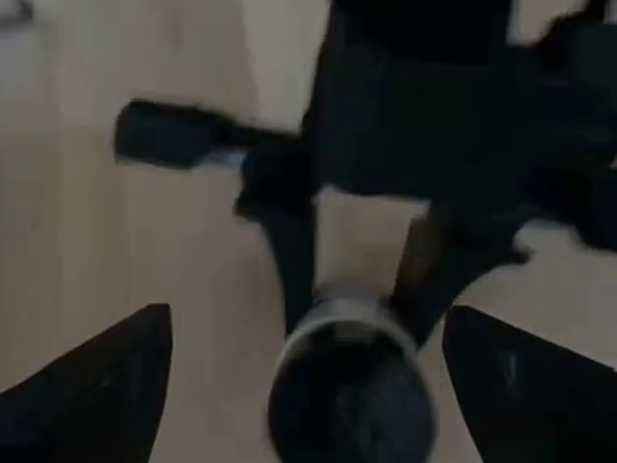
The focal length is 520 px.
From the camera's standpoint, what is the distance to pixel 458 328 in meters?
0.10

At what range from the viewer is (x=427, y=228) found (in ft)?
0.66

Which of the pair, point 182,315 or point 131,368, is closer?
point 131,368

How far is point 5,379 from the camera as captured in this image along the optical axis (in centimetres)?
27.4

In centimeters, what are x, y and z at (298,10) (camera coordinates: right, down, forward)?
(-0.7, -14.2, 33.8)

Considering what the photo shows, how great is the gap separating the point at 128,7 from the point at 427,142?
0.993ft

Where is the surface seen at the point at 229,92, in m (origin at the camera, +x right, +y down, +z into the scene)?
(-0.050, -0.086, 0.323)

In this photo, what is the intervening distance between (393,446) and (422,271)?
0.199 feet

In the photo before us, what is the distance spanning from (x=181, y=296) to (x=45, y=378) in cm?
21.7

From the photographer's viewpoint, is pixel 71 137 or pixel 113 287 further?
pixel 71 137

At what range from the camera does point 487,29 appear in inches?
4.51

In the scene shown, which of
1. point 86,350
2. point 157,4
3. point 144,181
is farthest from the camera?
point 157,4

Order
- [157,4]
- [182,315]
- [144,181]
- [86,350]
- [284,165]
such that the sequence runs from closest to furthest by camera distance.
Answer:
[86,350] < [284,165] < [182,315] < [144,181] < [157,4]

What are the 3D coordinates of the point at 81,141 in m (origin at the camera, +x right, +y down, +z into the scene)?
(-0.144, -0.057, 0.319)

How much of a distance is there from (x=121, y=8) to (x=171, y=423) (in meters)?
0.27

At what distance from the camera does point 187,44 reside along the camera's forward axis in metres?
0.34

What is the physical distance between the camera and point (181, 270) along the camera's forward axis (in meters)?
0.29

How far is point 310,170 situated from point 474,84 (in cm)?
6.8

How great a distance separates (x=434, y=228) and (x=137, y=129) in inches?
4.18

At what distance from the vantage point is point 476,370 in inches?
3.78

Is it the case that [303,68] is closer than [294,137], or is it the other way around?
[294,137]

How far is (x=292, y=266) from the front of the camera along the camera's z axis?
0.18 metres

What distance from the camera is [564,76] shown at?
0.12 metres
